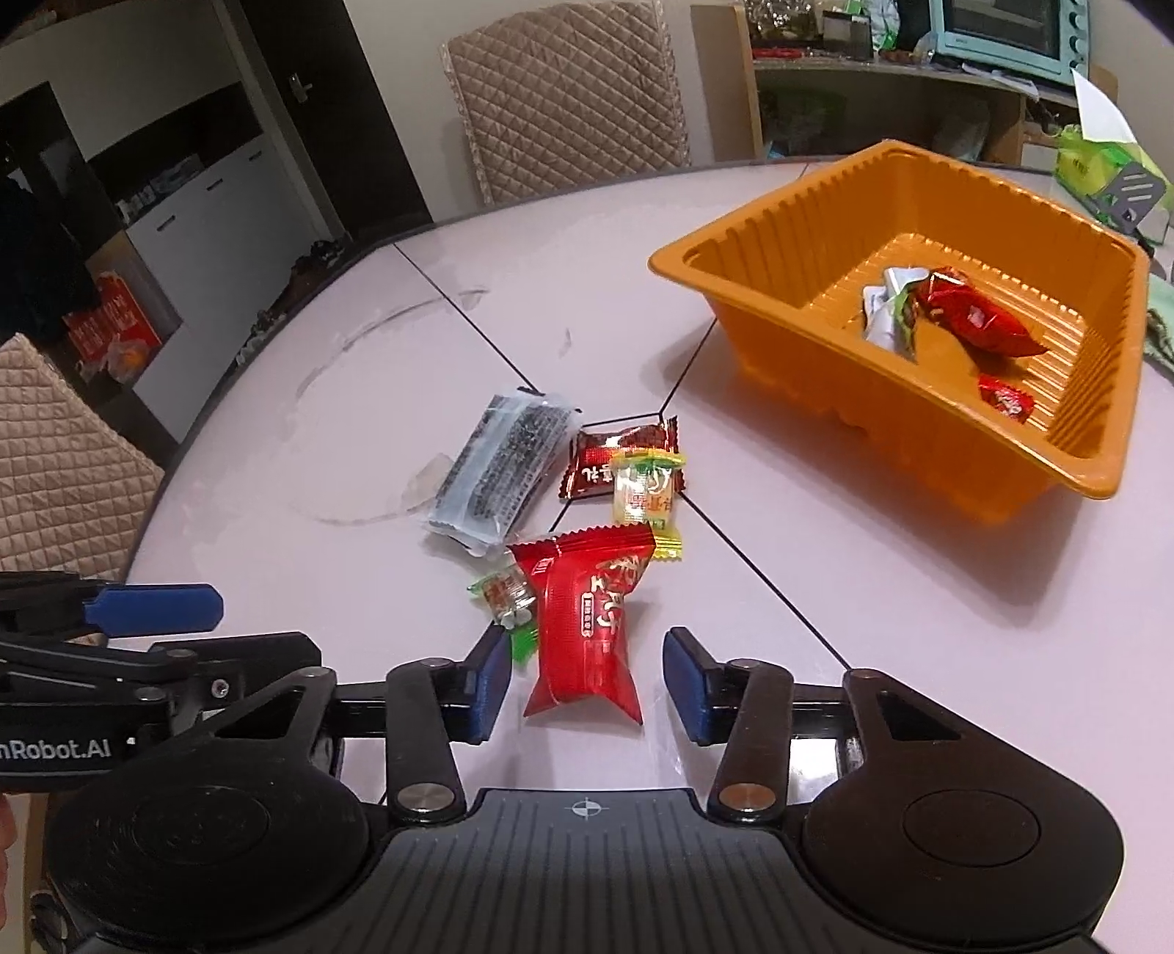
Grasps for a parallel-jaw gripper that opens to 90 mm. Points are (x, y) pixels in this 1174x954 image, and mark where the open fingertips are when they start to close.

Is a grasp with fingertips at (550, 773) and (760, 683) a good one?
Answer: No

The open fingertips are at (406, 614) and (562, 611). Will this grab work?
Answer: No

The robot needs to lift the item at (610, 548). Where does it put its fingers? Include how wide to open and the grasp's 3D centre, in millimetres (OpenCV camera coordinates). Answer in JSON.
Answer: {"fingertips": [[514, 635], [664, 635]], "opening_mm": 54, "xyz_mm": [0, 45, 188]}

